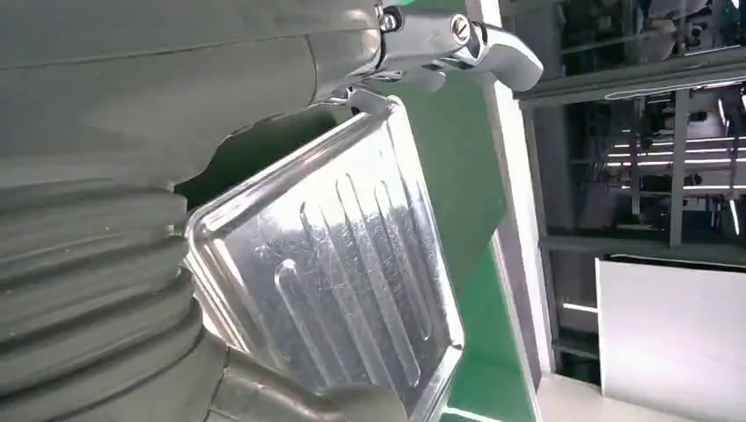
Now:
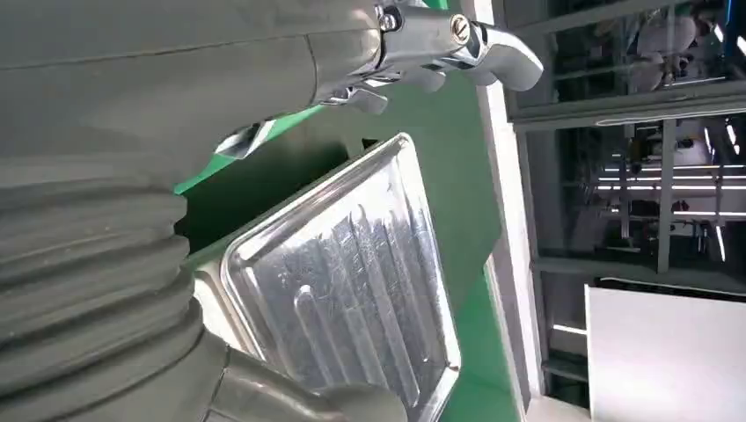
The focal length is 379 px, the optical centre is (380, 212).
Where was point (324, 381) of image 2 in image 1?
[313, 363]
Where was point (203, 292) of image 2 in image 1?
hidden
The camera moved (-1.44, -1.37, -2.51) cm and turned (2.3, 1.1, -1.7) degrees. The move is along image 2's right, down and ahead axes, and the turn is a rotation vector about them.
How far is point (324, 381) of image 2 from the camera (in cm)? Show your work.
Same point in image 1: (313, 363)
Lens distortion: small
Without the rotation = (313, 363) rotated by (-2.3, -1.1, 1.7) degrees = (299, 379)
Shift in x = 299 − 324 = -25 px
Pixels from centre = 299 − 380 = -81 px
Depth = (focal length × move right − pixels from centre × move ahead) ÷ shift = (379 × (-1.44) − (-81) × (-2.51)) ÷ (-25) = (-545.76 − 203.31) ÷ (-25) = -749.07 ÷ (-25) = 30.0 cm
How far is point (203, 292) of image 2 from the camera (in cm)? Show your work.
Same point in image 1: hidden, so can't triangulate
Depth by eye ≈ 21.3 cm
